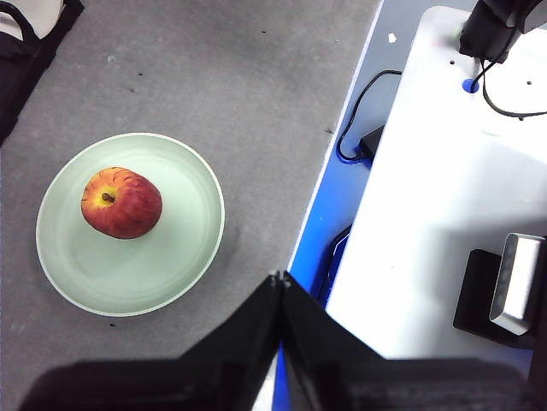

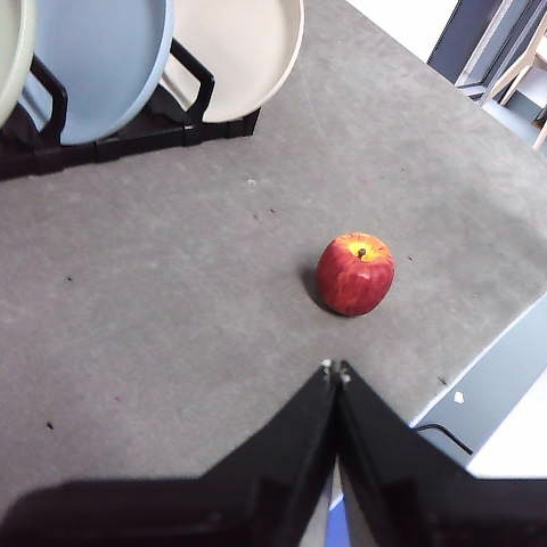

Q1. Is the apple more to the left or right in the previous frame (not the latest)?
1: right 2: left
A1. 2

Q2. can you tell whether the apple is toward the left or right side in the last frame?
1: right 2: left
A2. 1

